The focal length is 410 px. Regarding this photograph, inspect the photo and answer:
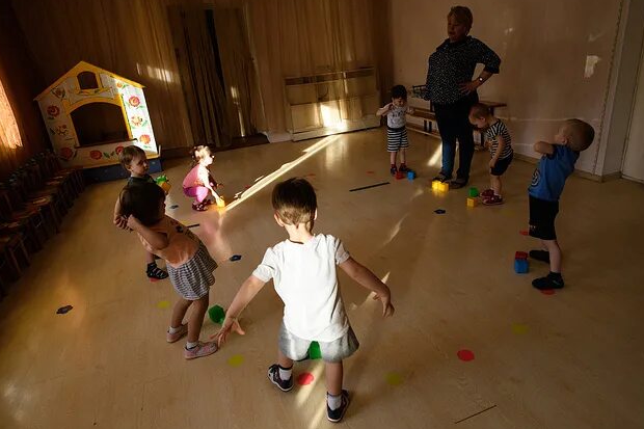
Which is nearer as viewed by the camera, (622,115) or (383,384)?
(383,384)

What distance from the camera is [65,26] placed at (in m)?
4.68

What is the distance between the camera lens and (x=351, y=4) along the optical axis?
5.59 meters

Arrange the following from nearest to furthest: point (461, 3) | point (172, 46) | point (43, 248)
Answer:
point (43, 248), point (461, 3), point (172, 46)

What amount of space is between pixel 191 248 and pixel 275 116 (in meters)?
4.41

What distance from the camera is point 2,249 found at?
243 cm

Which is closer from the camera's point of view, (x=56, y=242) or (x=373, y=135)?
(x=56, y=242)

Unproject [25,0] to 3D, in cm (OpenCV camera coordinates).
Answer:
(-326, -235, 450)

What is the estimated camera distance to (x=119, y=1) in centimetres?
475

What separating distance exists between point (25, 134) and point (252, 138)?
9.53 ft

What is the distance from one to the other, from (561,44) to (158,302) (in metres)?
3.51

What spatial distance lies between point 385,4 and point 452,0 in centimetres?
158

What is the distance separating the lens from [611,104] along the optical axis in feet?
9.94

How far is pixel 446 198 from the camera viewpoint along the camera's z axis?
3.18 meters

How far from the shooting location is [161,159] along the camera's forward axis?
542 centimetres

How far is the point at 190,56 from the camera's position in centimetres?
555

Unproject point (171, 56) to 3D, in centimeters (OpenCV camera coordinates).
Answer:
(-187, -197, 512)

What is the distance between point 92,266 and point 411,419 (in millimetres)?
2212

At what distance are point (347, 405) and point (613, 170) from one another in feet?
9.87

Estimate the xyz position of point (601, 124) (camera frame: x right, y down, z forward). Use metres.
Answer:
(2.13, -0.69, 3.12)

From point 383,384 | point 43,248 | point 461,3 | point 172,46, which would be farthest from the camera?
point 172,46

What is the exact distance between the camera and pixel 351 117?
5.98 m

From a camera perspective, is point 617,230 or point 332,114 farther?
point 332,114
